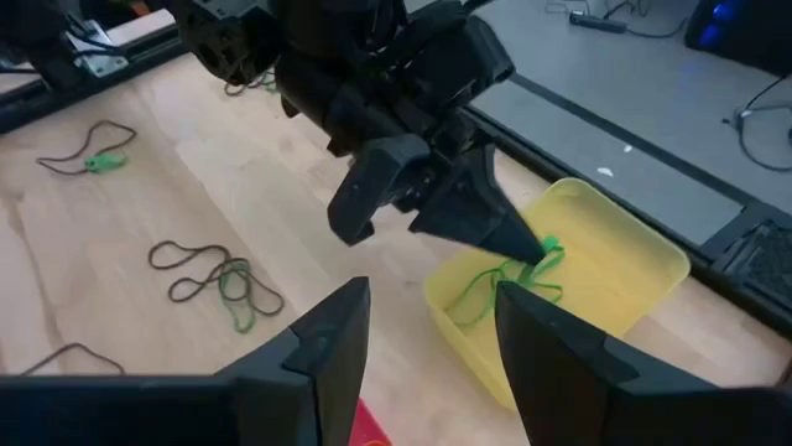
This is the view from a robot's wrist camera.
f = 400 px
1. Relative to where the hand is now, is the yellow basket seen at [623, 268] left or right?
right
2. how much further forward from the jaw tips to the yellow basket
24.1 centimetres
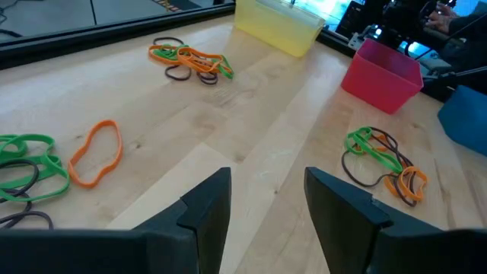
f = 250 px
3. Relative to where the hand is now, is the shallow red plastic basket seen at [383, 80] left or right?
right
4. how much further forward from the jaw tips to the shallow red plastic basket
34.2 centimetres
